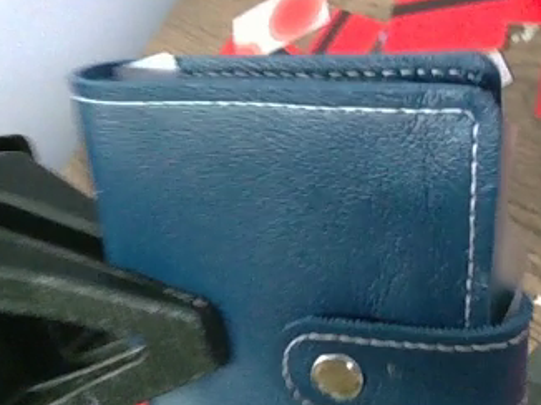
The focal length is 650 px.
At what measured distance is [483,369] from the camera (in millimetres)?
104

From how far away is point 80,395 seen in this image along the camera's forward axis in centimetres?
14.0

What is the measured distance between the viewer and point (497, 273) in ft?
0.327

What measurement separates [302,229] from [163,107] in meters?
0.031

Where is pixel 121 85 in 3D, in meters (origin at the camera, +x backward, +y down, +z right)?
(-0.112, -0.020, -0.025)

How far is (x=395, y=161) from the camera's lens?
0.320 feet

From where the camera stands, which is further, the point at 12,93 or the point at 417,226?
the point at 12,93

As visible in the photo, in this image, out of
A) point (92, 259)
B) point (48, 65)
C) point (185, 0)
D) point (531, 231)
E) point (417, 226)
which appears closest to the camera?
point (417, 226)

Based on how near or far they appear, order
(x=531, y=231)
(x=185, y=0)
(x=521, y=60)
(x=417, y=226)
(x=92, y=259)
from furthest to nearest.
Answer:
(x=185, y=0) → (x=521, y=60) → (x=531, y=231) → (x=92, y=259) → (x=417, y=226)

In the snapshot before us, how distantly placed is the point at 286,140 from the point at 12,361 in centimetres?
9.8

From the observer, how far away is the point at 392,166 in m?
0.098

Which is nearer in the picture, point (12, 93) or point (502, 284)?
point (502, 284)

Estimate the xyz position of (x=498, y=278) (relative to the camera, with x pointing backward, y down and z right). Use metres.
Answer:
(-0.101, 0.012, 0.037)

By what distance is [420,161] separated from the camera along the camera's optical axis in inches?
3.77

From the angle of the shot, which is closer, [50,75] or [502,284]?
[502,284]

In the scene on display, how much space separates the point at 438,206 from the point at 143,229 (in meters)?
0.056

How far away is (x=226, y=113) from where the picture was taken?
106 millimetres

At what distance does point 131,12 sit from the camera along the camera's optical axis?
0.670 metres

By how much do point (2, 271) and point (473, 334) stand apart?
3.53 inches

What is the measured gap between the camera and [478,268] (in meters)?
0.099

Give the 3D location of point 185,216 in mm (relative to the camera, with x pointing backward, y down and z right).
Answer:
(-119, 3, -15)

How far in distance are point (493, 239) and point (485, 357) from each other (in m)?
0.021

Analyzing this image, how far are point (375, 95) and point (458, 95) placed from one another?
1.2cm
